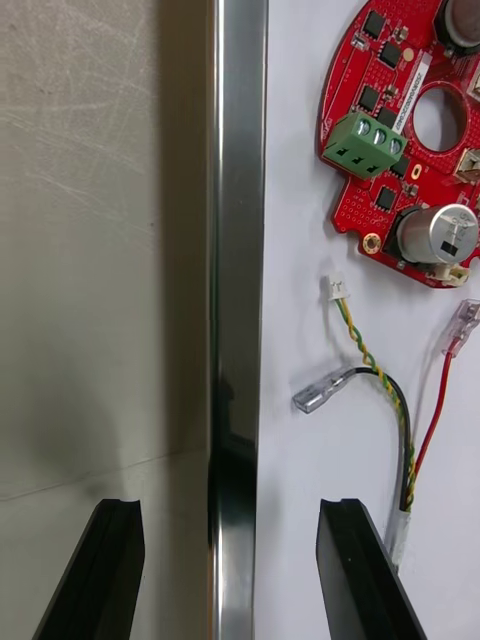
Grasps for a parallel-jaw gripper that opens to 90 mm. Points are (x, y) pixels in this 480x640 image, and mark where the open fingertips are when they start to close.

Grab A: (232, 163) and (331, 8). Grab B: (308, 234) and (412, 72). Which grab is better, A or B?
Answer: B

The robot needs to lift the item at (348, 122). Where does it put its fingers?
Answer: [[330, 203], [385, 92]]

